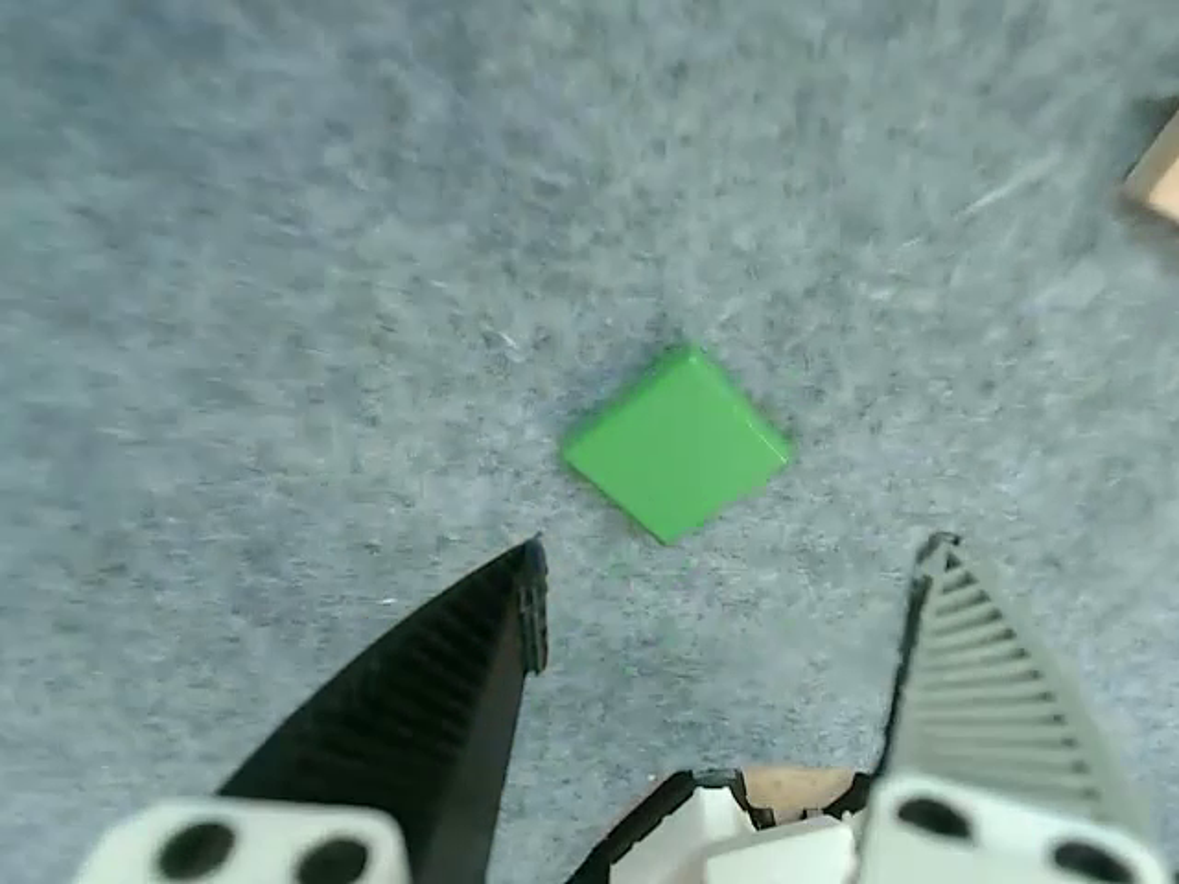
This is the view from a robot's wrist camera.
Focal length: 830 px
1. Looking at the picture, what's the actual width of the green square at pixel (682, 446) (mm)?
roughly 35 mm
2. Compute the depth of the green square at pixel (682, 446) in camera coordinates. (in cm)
Maybe 16.8 cm.
